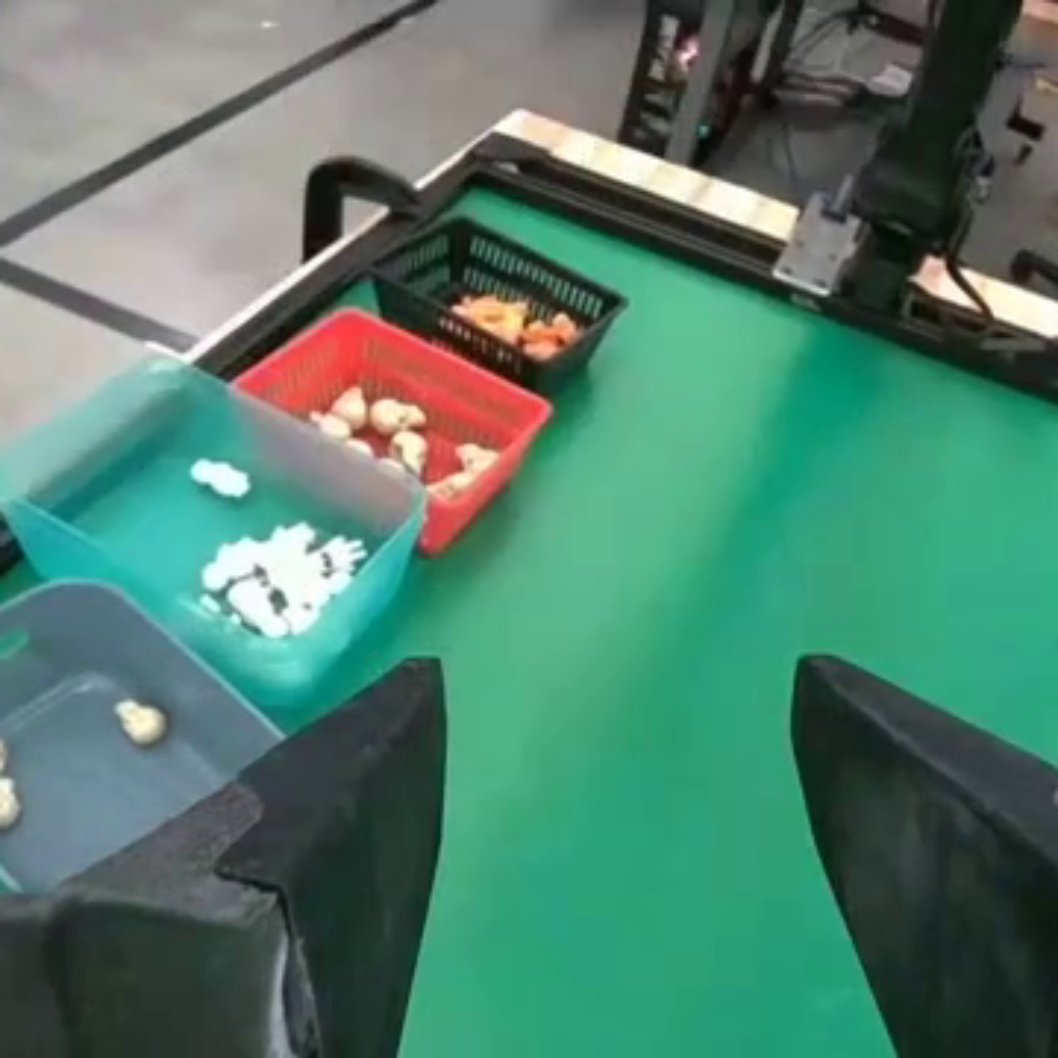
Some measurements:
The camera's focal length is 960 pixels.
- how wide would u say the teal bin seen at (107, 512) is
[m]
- 0.193 m
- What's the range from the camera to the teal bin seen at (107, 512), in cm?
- 51.0 cm
